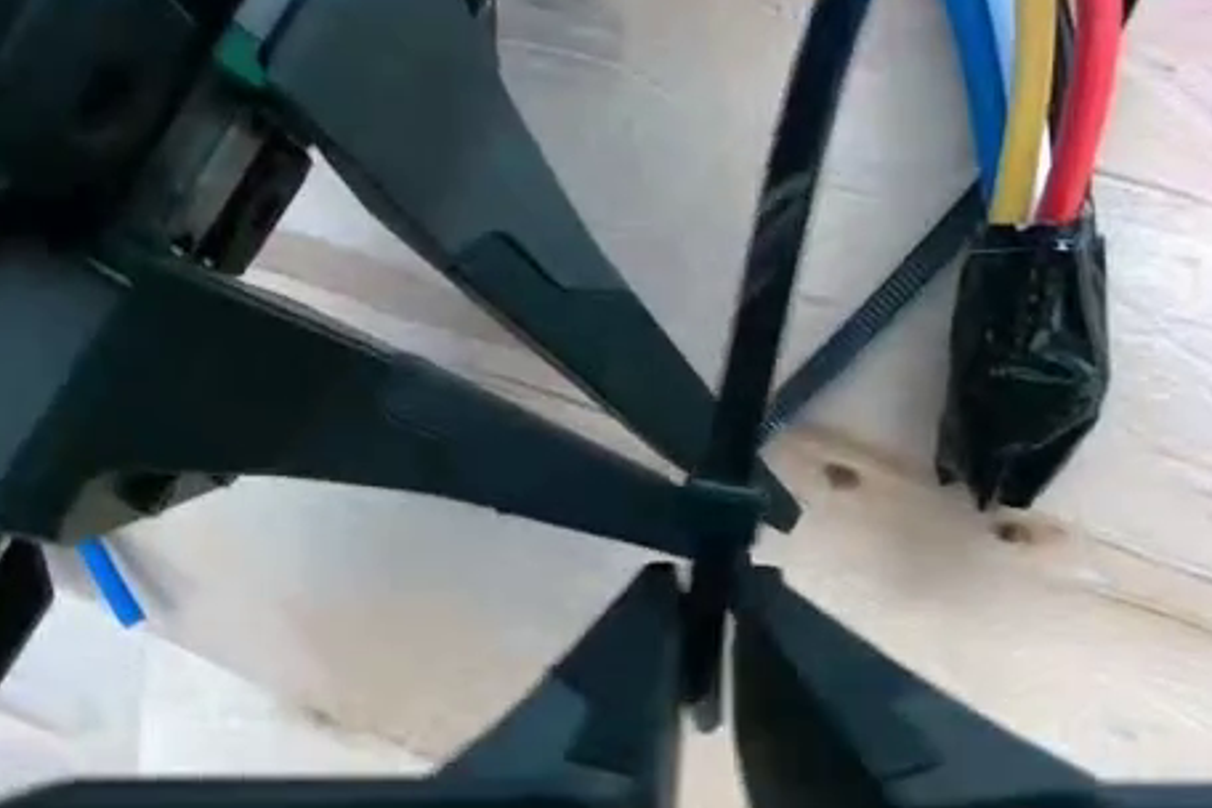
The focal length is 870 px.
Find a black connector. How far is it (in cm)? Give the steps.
Position in the image: (1032, 352)
Opposite edges: (1013, 507), (1044, 227)
Span in pixels = √((1044 - 1013)² + (507 - 227)²) = 282 px
Real span ≈ 4.1 cm
Distance = focal length · real span / span in pixels = 870 · 4.1 / 282 = 12.6 cm
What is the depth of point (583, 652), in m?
0.08
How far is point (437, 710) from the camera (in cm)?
18.0
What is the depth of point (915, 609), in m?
0.14
